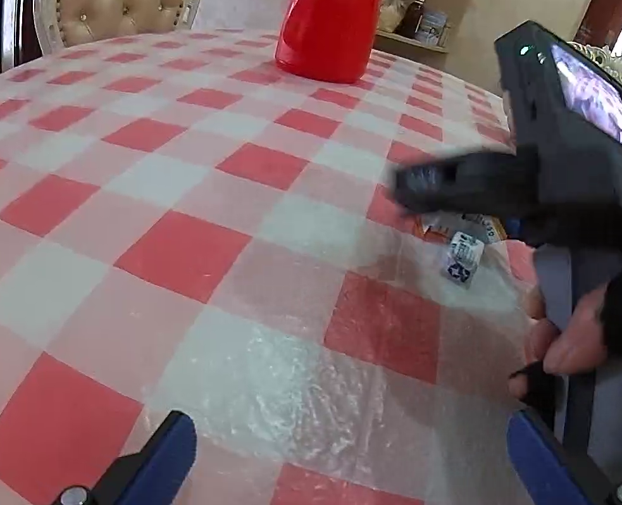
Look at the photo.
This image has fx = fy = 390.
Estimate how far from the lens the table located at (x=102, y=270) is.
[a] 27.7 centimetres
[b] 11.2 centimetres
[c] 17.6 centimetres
c
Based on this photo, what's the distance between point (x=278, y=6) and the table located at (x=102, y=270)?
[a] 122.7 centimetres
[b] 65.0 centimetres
a
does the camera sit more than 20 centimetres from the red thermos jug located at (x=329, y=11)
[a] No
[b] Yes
b
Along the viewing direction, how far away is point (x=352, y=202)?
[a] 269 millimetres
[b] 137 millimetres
a
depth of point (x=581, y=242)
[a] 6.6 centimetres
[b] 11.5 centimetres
b
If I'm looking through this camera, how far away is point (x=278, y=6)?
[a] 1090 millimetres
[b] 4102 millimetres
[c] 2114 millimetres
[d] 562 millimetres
a
